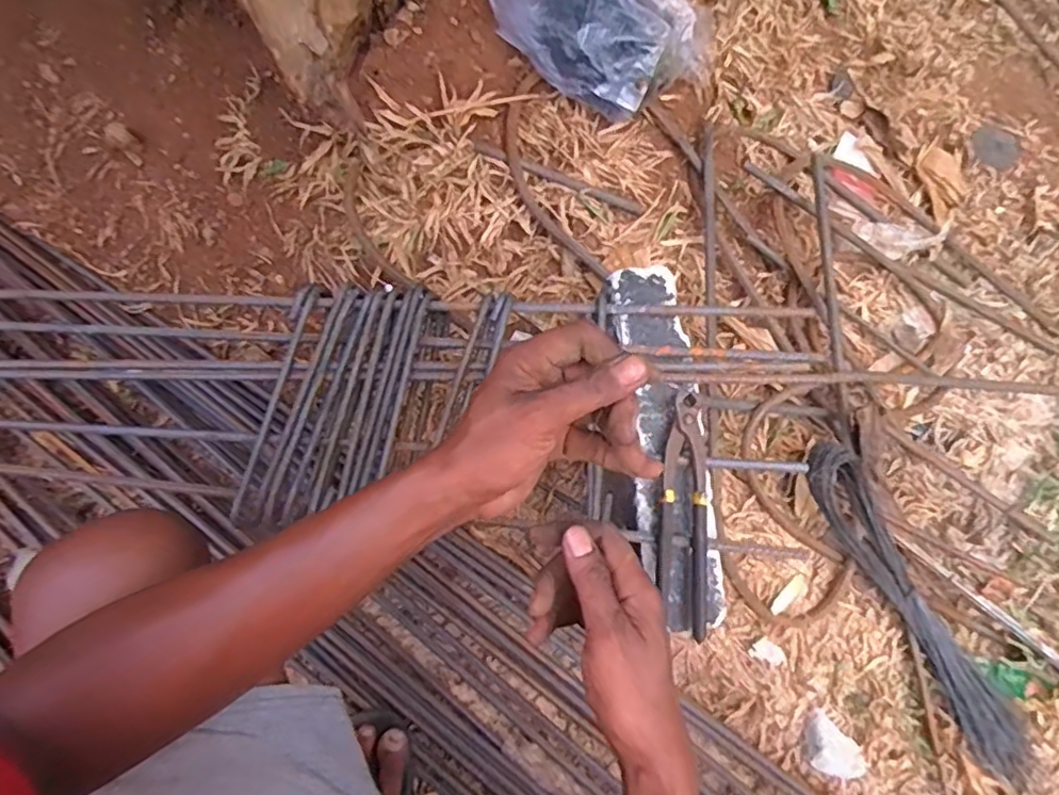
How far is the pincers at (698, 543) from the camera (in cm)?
60.8
